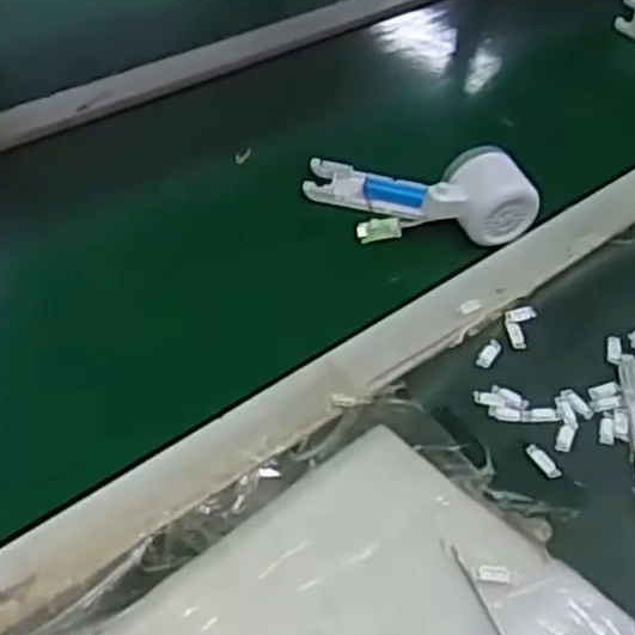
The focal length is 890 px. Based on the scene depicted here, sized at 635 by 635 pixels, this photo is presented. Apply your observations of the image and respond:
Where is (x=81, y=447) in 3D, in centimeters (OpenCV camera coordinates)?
(-21.1, 11.6, 81.4)

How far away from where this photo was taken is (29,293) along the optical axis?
827 millimetres

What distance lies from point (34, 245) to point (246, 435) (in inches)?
15.69

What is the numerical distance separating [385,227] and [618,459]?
22.6 cm

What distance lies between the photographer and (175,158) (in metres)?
0.81

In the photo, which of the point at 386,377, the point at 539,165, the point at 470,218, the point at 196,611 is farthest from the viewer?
the point at 539,165

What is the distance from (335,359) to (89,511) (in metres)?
0.17

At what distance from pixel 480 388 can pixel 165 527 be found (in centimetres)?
21.8

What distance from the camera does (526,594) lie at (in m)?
0.47

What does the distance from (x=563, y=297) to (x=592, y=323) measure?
2.6 cm

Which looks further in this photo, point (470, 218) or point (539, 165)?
point (539, 165)

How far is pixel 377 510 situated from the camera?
0.50m

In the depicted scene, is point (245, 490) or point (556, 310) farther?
point (556, 310)

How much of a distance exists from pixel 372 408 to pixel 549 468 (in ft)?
0.36

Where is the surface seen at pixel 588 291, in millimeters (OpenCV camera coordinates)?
(194, -19, 636)

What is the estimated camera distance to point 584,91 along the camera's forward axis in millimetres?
954

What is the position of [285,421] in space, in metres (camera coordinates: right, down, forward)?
(-0.019, 0.061, 0.531)

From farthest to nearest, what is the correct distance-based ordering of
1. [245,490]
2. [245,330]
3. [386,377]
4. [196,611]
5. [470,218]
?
[245,330] > [470,218] > [386,377] > [245,490] > [196,611]

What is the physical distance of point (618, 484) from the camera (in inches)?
21.10

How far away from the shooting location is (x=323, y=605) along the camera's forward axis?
45.5cm

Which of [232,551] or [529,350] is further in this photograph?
[529,350]

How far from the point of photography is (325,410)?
0.54 metres

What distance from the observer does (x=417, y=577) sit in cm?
47.4
